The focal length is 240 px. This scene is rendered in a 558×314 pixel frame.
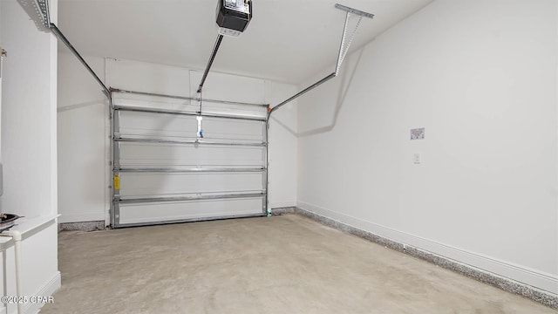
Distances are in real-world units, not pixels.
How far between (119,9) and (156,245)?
2956mm

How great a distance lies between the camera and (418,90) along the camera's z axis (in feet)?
9.37

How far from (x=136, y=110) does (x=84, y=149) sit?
103 cm

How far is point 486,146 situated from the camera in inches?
87.4

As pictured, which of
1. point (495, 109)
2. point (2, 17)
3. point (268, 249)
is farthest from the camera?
point (268, 249)

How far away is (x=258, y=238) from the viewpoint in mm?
3543

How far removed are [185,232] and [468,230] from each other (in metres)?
3.73

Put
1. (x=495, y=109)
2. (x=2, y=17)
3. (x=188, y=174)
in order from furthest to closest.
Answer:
1. (x=188, y=174)
2. (x=495, y=109)
3. (x=2, y=17)

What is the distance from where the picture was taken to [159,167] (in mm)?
4406

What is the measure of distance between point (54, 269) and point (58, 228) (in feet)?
7.97

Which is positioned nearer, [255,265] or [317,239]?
[255,265]

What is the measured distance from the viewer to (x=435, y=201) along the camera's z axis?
2.64 m

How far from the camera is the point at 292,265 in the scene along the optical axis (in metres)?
2.58

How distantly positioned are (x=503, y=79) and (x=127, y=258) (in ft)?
13.8

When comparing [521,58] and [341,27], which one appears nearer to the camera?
[521,58]

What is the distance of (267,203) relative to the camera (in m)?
5.13

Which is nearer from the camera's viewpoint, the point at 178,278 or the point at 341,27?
the point at 178,278

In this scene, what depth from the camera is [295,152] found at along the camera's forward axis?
18.2 ft

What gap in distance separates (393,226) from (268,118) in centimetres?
324

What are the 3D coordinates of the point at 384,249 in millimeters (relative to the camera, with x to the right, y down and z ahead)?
(1338, 1182, 3057)

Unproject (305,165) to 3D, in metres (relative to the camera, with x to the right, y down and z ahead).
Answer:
(0.58, 0.18, 5.20)

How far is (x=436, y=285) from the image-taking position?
7.07 feet

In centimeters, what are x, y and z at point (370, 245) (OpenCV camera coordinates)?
(123, 119, 322)
